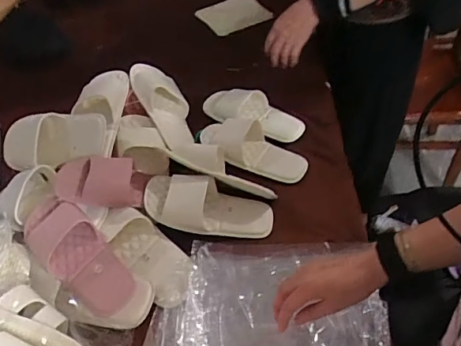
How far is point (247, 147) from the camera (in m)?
0.850
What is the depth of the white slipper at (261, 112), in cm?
93.8
